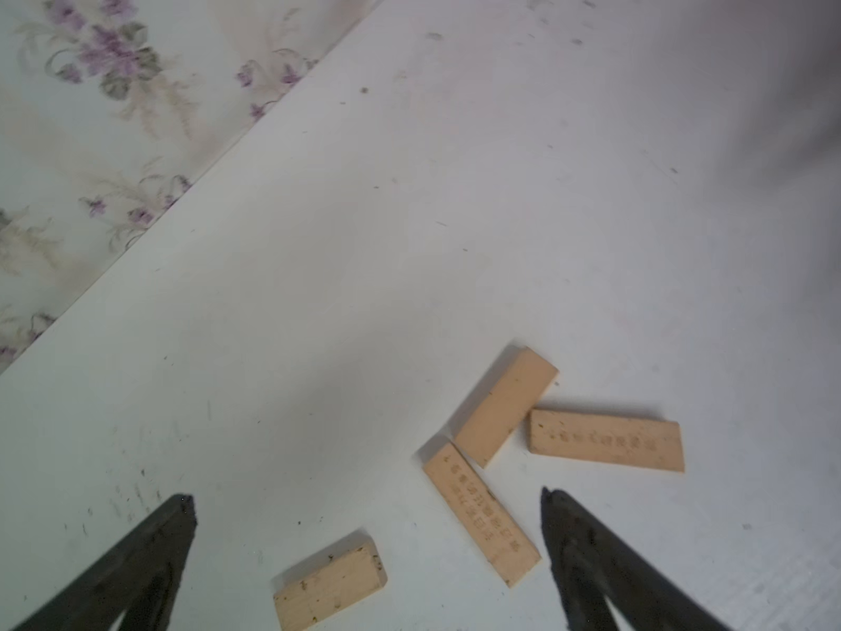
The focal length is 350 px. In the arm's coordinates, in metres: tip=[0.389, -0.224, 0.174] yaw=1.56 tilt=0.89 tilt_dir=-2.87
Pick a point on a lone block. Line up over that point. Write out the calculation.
Lone block: at (328, 578)
Spot straight below the gripper: (446, 480)
Error right in the image ≈ -0.080 m
Error up in the image ≈ -0.055 m
Image right, in the arm's axes = (cos(yaw), sin(yaw)) = (cos(1.56), sin(1.56)) = (0.011, 1.000)
Image up, in the arm's axes = (-sin(yaw), cos(yaw)) = (-1.000, 0.011)
Move = error right × image right + error up × image up = -0.080 × (0.011, 1.000) + (-0.055) × (-1.000, 0.011) = (0.054, -0.081) m
Target = tip + move = (0.389, -0.224) + (0.054, -0.081) = (0.443, -0.305) m
Length of the move = √(0.054² + (-0.081)²) = 0.097 m
Lined up before the move (within 0.02 m)? 0.097 ≥ 0.02, so no
